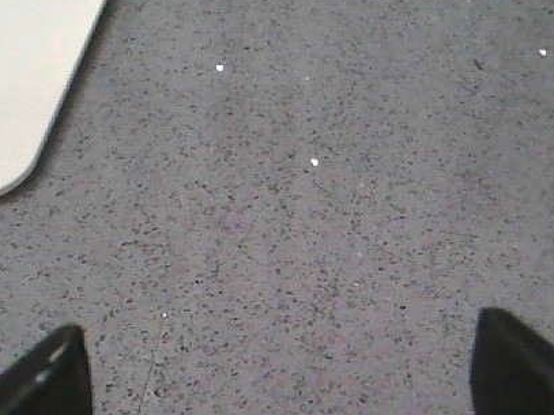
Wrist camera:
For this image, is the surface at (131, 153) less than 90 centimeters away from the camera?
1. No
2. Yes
2
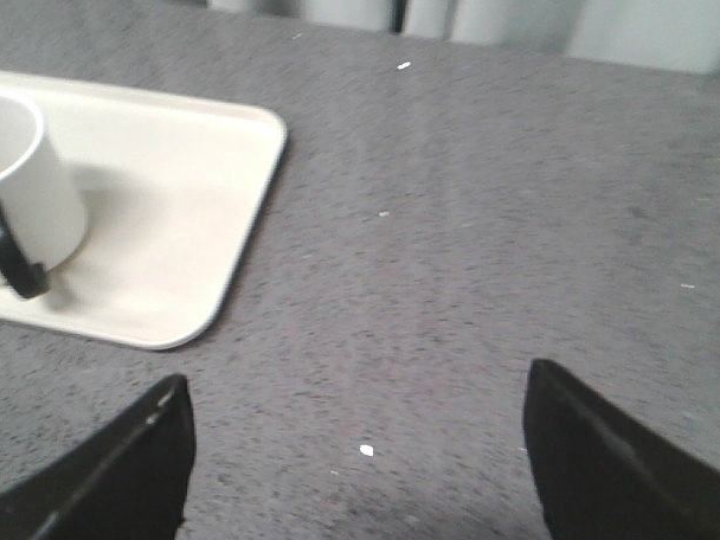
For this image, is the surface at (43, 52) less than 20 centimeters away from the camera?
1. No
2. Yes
1
